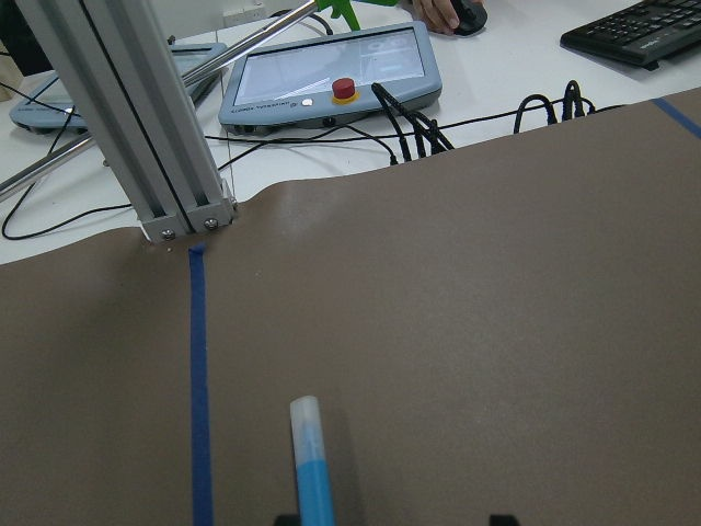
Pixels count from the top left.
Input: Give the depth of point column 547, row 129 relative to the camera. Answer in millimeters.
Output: 426
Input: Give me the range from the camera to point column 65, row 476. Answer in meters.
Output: 0.271
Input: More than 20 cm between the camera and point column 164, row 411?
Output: yes
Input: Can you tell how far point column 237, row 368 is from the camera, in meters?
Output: 0.304
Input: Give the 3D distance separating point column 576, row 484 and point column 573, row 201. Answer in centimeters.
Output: 20.3
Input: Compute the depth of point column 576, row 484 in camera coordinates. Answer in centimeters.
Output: 23.4
